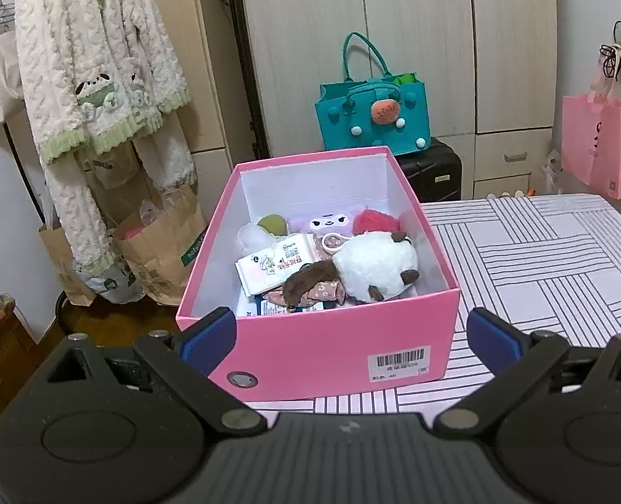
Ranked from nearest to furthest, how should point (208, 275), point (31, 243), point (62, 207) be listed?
point (208, 275), point (62, 207), point (31, 243)

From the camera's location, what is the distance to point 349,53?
99.0 cm

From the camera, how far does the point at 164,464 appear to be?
4.9 centimetres

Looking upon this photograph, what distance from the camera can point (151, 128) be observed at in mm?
983

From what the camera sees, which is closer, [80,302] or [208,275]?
[208,275]

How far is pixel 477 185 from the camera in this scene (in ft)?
4.152

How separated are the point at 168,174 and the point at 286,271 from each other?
0.984 metres

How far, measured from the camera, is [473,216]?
0.497 m

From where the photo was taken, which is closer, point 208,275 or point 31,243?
point 208,275

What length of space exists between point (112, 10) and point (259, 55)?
0.471 metres

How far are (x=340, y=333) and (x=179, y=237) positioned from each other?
99.4 cm

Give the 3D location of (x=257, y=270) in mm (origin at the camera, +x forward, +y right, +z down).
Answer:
(394, -57, 20)

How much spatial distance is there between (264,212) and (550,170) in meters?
1.131

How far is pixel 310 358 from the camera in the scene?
26.9 cm

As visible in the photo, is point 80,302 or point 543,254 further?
point 80,302

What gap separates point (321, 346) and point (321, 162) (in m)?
0.282

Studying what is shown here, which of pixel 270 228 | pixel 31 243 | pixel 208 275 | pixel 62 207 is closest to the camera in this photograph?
pixel 208 275

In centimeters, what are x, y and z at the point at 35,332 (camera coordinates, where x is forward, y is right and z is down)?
(115.9, -110.0, 33.7)

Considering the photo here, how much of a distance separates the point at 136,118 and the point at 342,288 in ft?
2.725

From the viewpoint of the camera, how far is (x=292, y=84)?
104.0cm

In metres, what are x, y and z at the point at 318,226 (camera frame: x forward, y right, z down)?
(0.463, 0.010, -0.032)

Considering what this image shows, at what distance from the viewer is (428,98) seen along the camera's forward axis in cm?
107.5

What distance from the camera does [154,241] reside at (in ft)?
3.481
